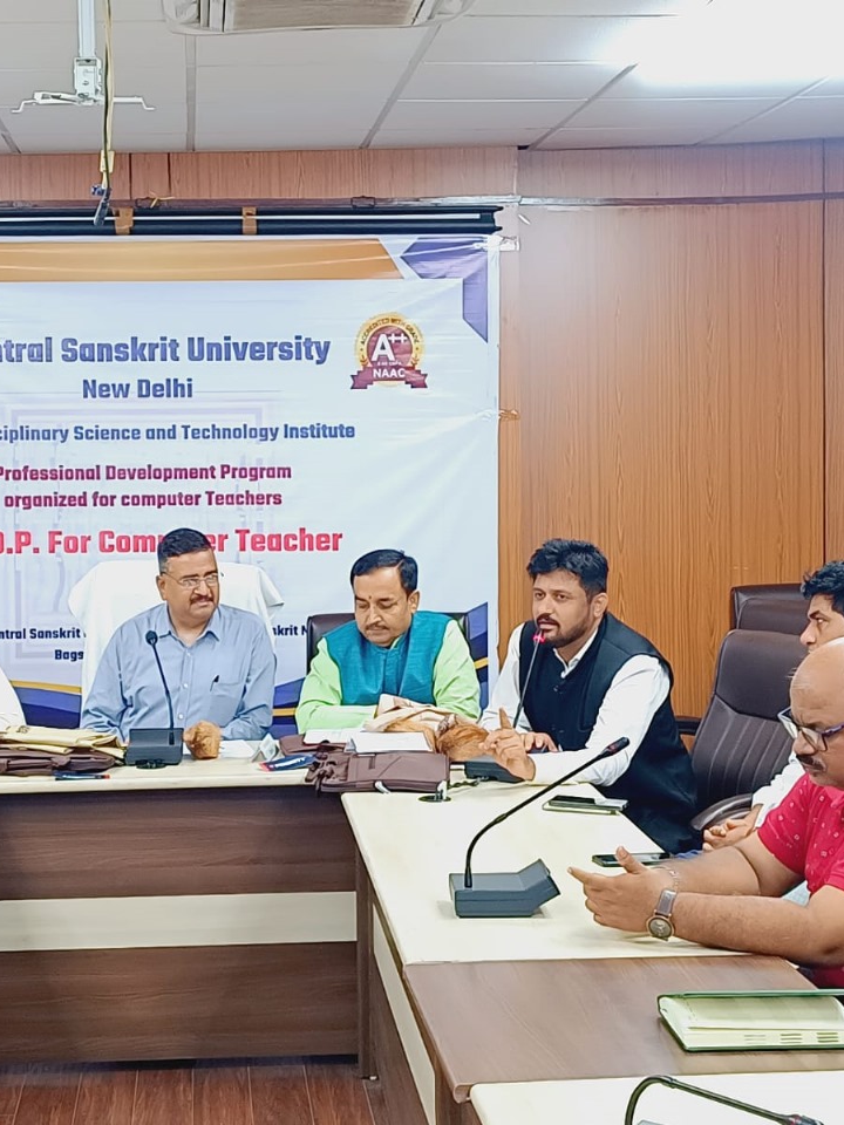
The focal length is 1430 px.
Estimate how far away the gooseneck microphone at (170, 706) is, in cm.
451.6
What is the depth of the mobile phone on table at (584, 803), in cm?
318.6
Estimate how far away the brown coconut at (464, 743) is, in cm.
363.7
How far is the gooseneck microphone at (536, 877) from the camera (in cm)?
239.8
